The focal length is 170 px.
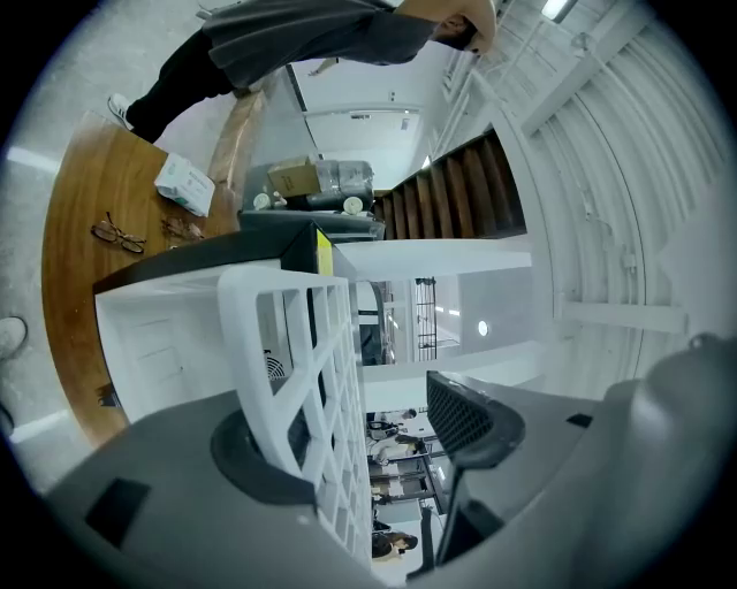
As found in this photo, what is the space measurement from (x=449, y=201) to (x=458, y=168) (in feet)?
1.60

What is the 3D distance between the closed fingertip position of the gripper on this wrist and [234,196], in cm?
84.6

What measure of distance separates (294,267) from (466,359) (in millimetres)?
1329

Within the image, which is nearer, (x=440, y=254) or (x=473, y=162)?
(x=440, y=254)

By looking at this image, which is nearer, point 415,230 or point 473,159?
point 473,159

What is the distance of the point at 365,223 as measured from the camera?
106.0cm

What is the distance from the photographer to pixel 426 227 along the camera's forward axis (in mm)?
2364

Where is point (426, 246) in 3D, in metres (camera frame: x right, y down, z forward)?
(0.408, -0.335, 1.196)

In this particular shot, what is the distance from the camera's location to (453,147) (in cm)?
209.9

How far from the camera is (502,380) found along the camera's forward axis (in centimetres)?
94.9

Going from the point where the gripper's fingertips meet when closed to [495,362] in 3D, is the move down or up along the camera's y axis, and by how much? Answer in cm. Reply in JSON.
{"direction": "down", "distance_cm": 41.2}

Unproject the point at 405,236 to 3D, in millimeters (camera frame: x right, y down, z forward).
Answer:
(605, -957, 2814)

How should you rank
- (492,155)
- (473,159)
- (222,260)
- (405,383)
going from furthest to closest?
(473,159), (492,155), (405,383), (222,260)

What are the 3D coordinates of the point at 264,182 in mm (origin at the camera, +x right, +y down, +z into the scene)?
(-1087, -1140, 1440)

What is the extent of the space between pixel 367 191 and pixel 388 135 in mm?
2156

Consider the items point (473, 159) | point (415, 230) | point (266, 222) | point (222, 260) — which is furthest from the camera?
point (415, 230)

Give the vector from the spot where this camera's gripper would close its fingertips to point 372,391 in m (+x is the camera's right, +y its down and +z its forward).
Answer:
(0.006, 0.525, 0.821)

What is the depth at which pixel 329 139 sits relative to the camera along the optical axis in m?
2.87

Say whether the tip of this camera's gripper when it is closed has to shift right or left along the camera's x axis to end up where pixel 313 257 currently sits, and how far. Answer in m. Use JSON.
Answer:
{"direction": "left", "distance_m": 0.041}

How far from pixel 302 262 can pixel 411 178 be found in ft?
10.08

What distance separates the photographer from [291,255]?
0.10 metres

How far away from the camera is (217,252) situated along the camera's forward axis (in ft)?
0.33

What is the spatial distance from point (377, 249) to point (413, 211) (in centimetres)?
184.7

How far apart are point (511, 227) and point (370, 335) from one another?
1.77 metres

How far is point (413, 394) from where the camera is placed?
0.94 meters

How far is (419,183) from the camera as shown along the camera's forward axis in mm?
2330

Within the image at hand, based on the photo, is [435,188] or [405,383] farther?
[435,188]
